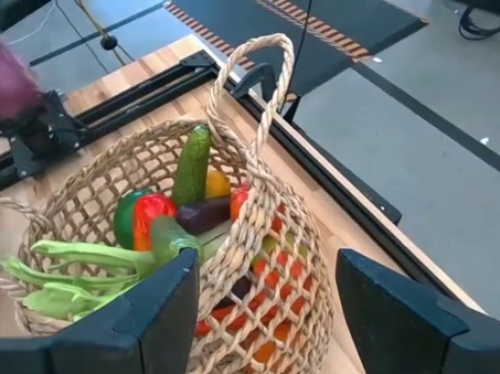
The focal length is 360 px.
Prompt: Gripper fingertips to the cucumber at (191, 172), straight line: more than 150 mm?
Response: Yep

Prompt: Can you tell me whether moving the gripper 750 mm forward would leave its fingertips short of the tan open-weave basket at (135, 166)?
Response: Nope

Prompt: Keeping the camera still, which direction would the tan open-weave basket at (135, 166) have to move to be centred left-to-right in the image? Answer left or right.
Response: Right

